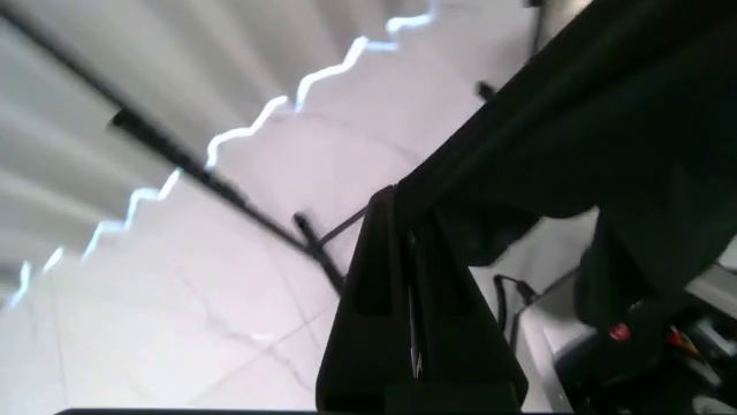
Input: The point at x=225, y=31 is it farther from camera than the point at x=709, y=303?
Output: Yep.
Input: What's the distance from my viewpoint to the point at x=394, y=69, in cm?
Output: 129.0 cm.
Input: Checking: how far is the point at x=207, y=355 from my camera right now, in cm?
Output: 104.4 cm.
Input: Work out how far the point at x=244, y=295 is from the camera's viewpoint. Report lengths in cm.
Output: 110.0 cm.
